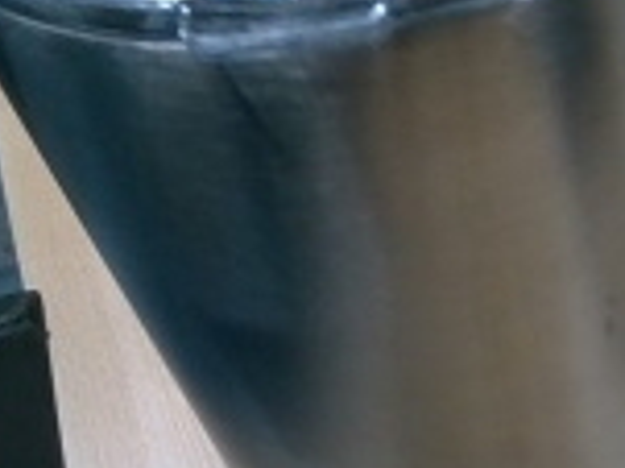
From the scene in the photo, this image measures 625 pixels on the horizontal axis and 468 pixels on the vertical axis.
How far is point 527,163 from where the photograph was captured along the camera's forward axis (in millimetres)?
84

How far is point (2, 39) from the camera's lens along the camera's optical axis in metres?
0.085

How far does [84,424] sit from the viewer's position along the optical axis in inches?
9.60

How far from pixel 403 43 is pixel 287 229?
0.024 m

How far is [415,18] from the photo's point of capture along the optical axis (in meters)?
0.071

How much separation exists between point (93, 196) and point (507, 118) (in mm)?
44

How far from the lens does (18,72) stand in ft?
0.289

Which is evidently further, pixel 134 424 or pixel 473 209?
pixel 134 424

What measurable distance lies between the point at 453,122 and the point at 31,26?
1.45 inches

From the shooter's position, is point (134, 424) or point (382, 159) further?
point (134, 424)

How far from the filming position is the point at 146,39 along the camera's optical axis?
75 mm

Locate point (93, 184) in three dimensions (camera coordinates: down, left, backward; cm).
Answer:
(-0.5, 2.2, -9.5)

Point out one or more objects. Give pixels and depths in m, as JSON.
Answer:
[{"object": "steel tumbler", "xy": [370, 205], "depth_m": 0.084}]

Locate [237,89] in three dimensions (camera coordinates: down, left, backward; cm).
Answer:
(-1.2, 0.6, -7.5)

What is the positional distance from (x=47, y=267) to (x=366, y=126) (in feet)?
0.736

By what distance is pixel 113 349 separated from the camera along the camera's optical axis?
0.259 metres

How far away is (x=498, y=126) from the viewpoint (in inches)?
3.13
